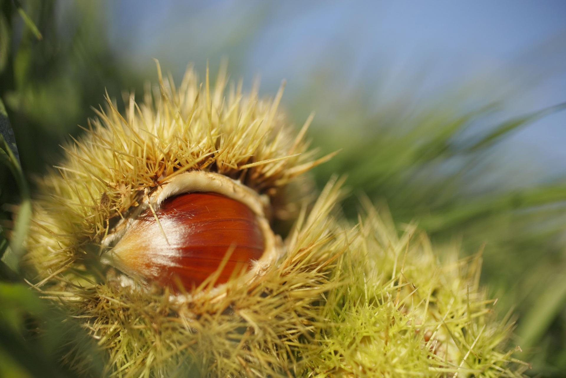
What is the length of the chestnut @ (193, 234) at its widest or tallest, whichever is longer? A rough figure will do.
3 cm
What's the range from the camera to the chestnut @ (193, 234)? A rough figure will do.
8 cm
